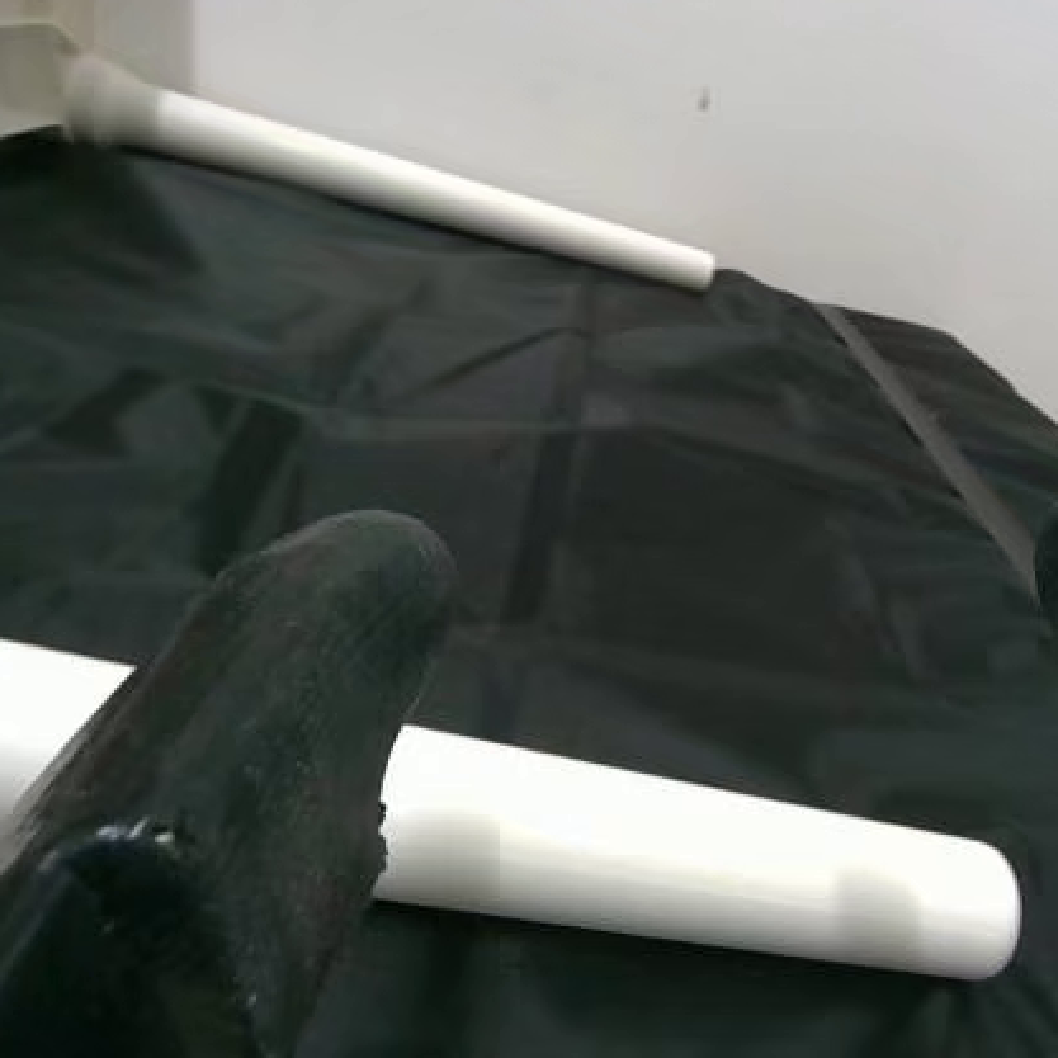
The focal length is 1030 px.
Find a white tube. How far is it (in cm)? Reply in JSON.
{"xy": [117, 107], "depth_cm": 55.4}
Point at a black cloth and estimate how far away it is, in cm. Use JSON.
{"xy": [130, 366], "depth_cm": 30.8}
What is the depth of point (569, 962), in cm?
17.0
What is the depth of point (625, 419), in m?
0.388
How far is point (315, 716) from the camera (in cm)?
6.9
